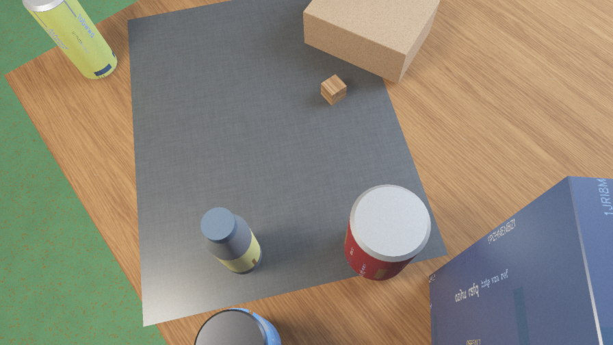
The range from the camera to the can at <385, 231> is 364 mm.
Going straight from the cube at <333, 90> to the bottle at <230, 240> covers 260 mm.
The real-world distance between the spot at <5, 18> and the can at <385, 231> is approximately 1871 mm.
